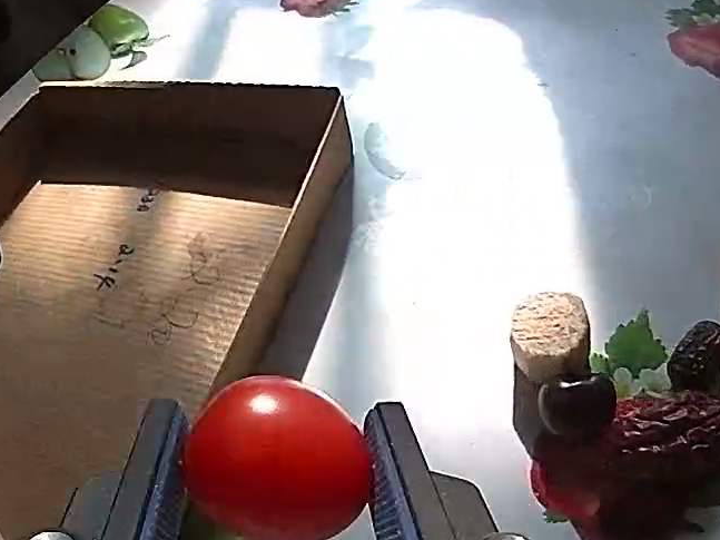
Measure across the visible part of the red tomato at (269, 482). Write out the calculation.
Physical size ≈ 2.8 cm
Opposite edges: (242, 538), (316, 389)
Apparent size = √((316 - 242)² + (538 - 389)²) = 166 px
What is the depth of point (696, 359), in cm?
19.7
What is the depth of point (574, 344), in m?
0.21
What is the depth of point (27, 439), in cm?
27.0
